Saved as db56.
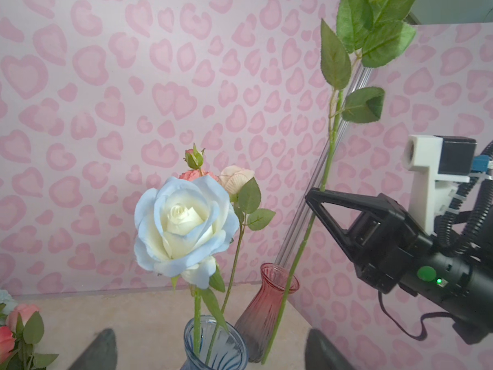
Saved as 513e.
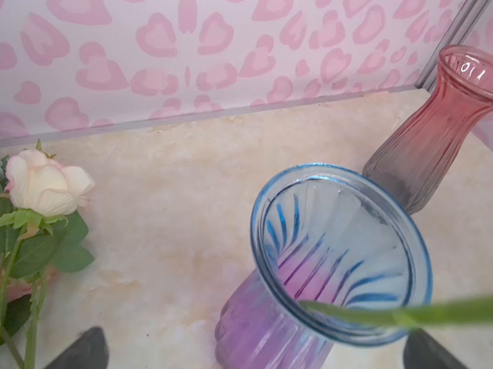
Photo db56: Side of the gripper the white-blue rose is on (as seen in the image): left
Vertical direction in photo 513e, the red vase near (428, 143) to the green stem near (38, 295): down.
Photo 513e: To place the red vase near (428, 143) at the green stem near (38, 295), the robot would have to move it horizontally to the left in the image.
